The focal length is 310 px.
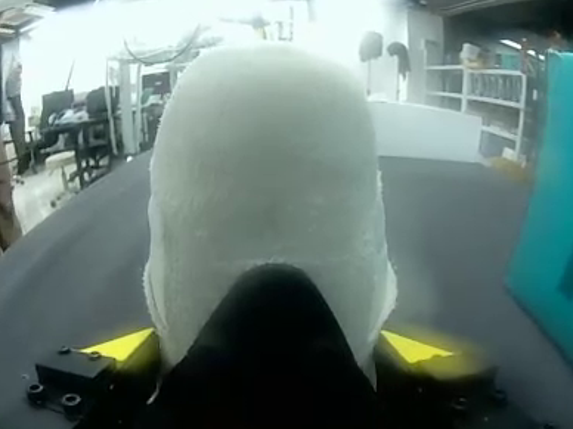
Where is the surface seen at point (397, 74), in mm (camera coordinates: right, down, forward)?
(1829, -2282, 4483)

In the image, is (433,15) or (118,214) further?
(433,15)

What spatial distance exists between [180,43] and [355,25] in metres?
3.714

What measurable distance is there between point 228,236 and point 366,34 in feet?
17.031

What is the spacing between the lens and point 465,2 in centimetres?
336.8

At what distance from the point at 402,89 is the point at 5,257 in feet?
17.430

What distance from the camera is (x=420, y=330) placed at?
5.61 inches

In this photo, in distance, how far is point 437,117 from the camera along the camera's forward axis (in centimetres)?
52.3

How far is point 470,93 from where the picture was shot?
136.44 inches

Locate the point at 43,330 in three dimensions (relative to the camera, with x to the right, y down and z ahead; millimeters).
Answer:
(-131, 63, 122)

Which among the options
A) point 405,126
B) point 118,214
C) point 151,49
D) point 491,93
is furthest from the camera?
point 491,93

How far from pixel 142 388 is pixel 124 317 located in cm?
7.0

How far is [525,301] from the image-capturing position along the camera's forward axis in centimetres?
15.0

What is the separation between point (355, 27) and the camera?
4.212 metres

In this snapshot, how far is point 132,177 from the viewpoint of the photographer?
392 millimetres

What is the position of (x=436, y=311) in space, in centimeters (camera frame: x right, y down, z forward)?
(8.6, 5.4, 15.6)

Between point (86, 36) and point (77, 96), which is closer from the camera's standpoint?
point (86, 36)

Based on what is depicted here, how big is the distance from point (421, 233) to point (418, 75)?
535.2 centimetres

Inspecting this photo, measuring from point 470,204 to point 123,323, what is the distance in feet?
1.189

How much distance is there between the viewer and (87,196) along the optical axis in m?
0.320

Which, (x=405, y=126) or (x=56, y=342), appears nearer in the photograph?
(x=56, y=342)

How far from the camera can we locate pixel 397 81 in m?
4.543

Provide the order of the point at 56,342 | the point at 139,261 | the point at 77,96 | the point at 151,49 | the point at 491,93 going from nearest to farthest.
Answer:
the point at 56,342 → the point at 139,261 → the point at 151,49 → the point at 491,93 → the point at 77,96
